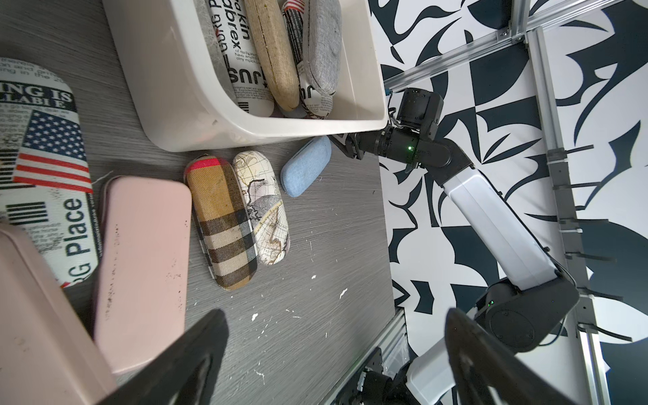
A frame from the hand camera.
Operator: To end up at the tan case seen at column 79, row 380, should the plaid case seen at column 210, row 179 be nudged left or right?
(A) right
(B) left
Robot: (B)
Operator: Does sliding the tan case seen at column 79, row 380 across to the plaid case seen at column 210, row 179 bring it closer to the camera or take it farther from the camera?
(A) farther
(B) closer
Robot: (A)
Operator: For reaching the plaid case seen at column 210, row 179, does the tan case seen at column 79, row 380 go up or down in the picture?
(A) up
(B) down
Robot: (A)
